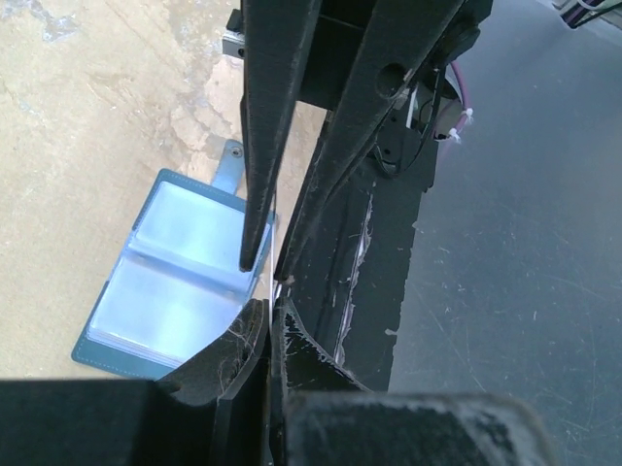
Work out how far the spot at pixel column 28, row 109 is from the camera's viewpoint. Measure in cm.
Seen from the camera, the spot at pixel column 28, row 109 lies at a depth of 31.7cm.
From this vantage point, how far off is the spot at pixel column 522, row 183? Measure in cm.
The depth of the spot at pixel column 522, row 183 is 47.9cm.
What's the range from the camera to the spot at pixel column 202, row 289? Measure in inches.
Measured from the camera, the spot at pixel column 202, row 289 is 12.4in away.
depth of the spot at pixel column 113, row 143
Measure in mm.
The spot at pixel column 113, row 143 has a depth from the camera of 332mm.
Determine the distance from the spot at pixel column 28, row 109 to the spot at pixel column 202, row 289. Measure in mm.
The estimated distance from the spot at pixel column 202, row 289 to the spot at pixel column 28, row 109 is 198mm.
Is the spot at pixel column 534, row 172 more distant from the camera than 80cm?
No
